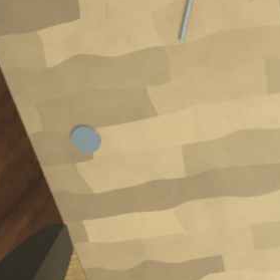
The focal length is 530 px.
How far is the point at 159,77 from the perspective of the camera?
1.371 ft

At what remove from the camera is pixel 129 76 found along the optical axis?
16.66 inches

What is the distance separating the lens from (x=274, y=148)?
0.42m

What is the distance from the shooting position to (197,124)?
1.398 ft
